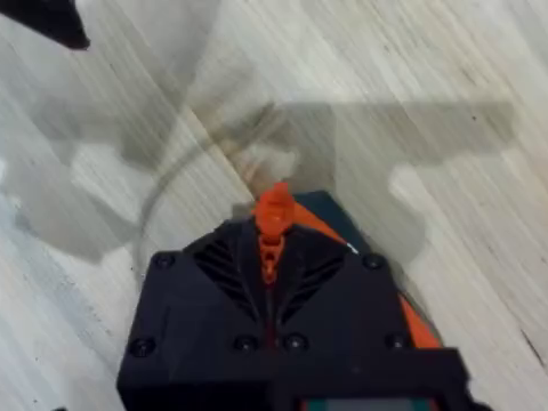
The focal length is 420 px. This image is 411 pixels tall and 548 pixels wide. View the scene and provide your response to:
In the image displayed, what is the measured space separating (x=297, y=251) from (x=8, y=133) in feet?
0.716

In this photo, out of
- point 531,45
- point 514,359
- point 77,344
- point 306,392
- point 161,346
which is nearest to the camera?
point 306,392

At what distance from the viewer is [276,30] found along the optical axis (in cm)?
24.9

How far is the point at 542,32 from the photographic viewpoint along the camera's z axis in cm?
23.9

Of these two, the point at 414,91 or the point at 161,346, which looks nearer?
the point at 161,346

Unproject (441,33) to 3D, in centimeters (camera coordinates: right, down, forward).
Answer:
(9.7, -10.0, 24.3)

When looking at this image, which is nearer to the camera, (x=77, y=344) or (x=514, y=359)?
(x=514, y=359)

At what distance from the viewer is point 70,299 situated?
28.6 cm

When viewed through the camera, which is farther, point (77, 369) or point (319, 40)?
point (77, 369)

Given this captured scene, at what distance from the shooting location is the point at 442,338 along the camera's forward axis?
0.271 m

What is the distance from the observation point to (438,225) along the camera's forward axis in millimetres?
260

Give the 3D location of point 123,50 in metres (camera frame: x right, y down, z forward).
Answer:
(-0.094, -0.097, 0.257)

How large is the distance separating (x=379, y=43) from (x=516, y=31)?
0.077 metres

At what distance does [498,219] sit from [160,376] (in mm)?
221

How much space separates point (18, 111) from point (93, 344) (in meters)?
0.165

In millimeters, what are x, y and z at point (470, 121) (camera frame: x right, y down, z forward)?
(117, -50, 249)

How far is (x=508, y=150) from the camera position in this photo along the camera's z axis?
0.250 m

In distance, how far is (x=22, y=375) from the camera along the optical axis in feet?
0.976

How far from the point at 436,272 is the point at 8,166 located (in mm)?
287

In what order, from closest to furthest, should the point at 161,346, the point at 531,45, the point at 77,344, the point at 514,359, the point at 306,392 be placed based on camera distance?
the point at 306,392
the point at 161,346
the point at 531,45
the point at 514,359
the point at 77,344

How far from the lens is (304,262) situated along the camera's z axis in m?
0.170

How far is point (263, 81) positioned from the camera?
0.254 metres

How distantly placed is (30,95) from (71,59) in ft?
0.120
